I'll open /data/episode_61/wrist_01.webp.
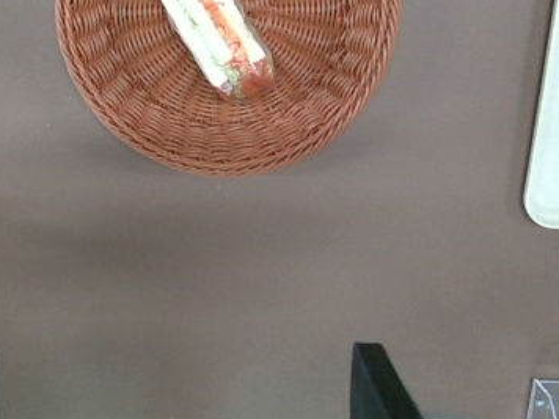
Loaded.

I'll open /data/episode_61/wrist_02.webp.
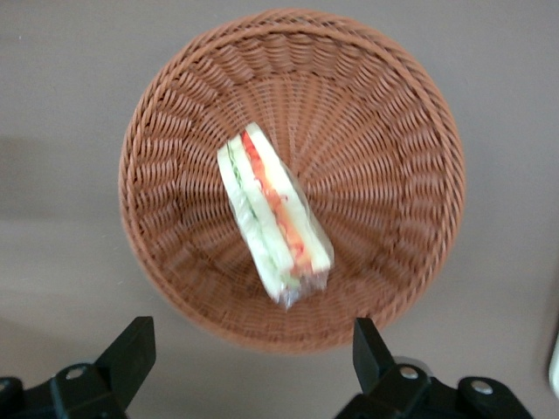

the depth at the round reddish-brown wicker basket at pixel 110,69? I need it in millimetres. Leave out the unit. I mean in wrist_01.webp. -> 544
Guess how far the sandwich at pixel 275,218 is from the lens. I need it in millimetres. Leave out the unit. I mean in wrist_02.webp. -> 245
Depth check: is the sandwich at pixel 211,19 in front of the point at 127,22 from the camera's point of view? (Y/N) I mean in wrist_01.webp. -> Y.
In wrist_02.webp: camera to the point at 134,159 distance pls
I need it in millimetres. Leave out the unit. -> 284
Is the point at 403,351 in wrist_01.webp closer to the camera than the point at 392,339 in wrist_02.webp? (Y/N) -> N.
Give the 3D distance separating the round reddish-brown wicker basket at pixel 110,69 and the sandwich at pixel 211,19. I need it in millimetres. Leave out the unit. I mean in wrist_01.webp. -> 130
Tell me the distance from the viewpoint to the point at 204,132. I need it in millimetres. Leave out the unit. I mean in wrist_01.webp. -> 573
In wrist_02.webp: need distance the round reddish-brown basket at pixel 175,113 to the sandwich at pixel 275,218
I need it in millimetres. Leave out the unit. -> 137
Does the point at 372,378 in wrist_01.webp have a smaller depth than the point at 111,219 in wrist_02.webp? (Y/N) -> Y.
